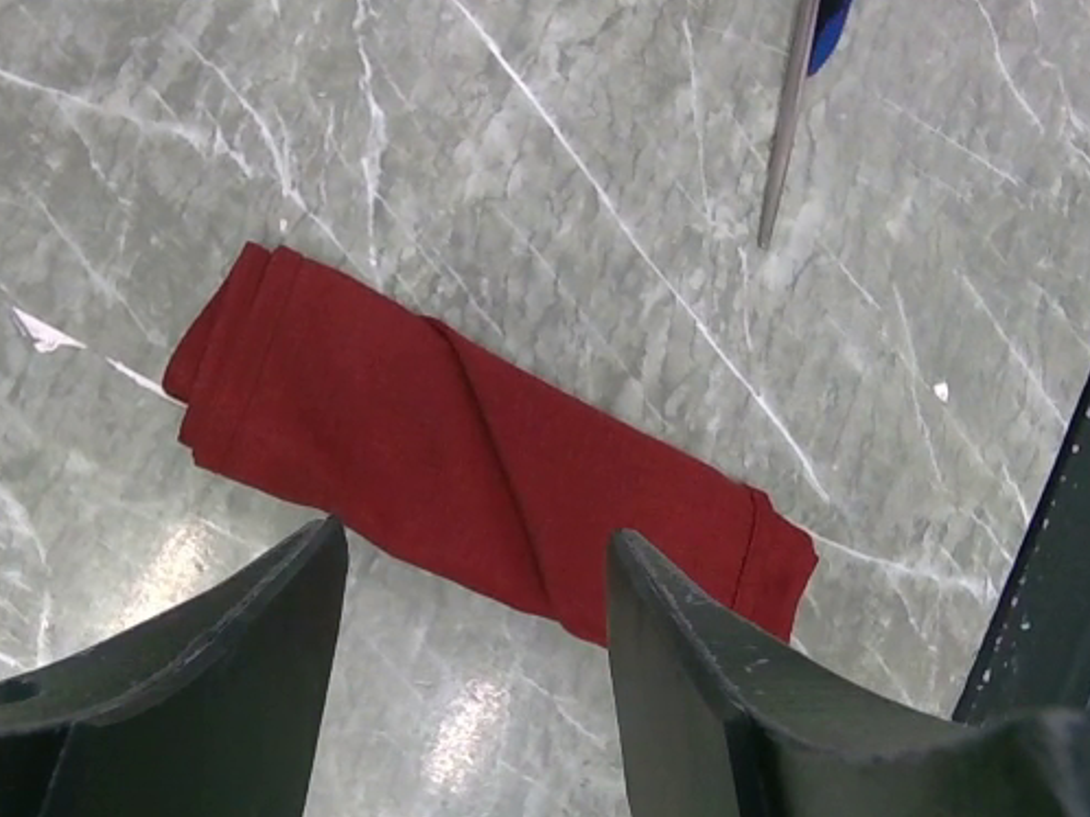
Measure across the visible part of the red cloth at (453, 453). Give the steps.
Actual span: about 26.0 cm
Endpoints: (189, 332), (793, 610)
Apparent span = sqrt((793 - 189)^2 + (610 - 332)^2) = 665 px
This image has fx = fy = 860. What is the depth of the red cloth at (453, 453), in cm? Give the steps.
Distance = focal length * actual span / apparent span = 860 * 26.0 / 665 = 33.6 cm
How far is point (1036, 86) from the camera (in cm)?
42.8
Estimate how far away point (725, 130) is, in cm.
38.4
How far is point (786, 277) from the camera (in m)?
0.386
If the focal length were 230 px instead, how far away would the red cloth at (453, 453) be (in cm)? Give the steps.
Distance = focal length * actual span / apparent span = 230 * 26.0 / 665 = 9.0 cm
